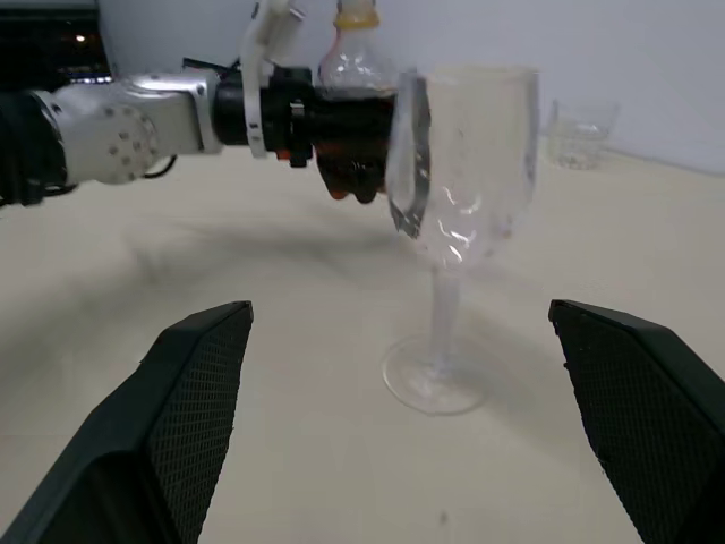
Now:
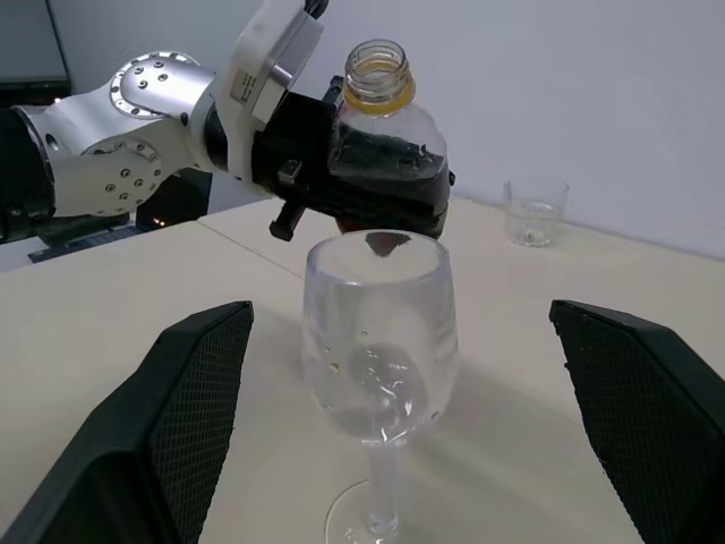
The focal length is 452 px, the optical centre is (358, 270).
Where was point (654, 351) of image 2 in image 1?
on the gripper
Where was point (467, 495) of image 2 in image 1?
[515, 372]
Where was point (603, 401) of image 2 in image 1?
on the gripper
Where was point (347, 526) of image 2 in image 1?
[401, 392]
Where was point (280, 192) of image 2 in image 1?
moved
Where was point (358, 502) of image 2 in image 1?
[411, 374]
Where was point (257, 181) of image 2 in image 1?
moved
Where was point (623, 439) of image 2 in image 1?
on the gripper
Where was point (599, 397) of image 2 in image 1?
on the gripper
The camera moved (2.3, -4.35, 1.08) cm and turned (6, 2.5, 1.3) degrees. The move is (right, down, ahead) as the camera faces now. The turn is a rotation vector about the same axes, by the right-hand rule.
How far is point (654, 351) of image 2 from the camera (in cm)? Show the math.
Same point in image 1: it moves with the camera, so can't triangulate
Depth by eye ≈ 7.0 cm
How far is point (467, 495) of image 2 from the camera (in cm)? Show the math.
Same point in image 1: (515, 372)
Lens distortion: small
Corrected for the turn = (515, 372) rotated by (-6, -2.5, -1.3) degrees = (500, 418)
Disparity in y = 418 - 495 = -77 px
Pixels from centre = 418 - 270 = 148 px
Depth = (focal length * move down - pixels from centre * move ahead) / disparity = (452 * (-4.35) - 148 * 1.08) / (-77) = (-1966.2 - 159.84) / (-77) = -2126.04 / (-77) = 27.6 cm
